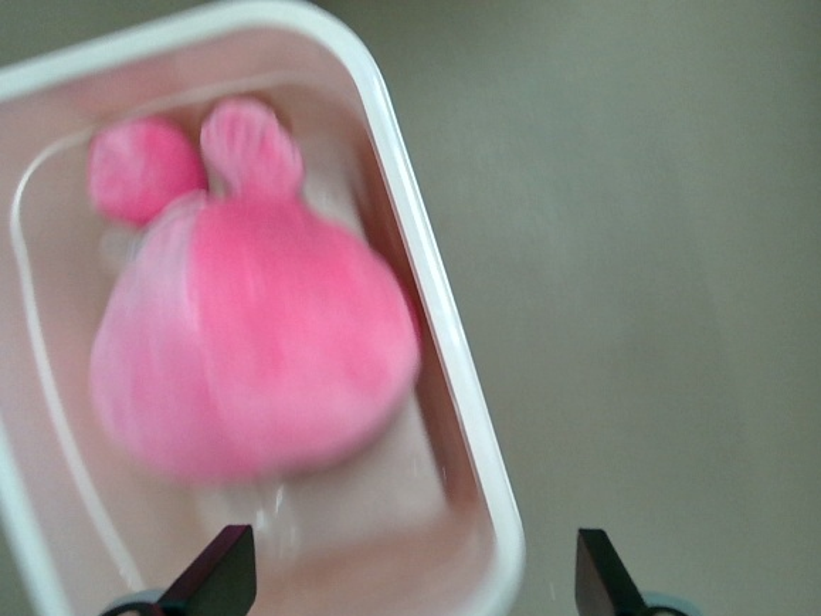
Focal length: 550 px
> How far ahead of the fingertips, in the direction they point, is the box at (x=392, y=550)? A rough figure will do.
18 centimetres
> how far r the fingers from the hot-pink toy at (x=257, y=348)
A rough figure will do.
14 centimetres
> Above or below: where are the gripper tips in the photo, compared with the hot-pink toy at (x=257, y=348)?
Below
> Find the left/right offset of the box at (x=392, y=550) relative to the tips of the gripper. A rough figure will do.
Left 3 centimetres
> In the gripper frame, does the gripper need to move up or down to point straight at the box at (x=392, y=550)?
Down
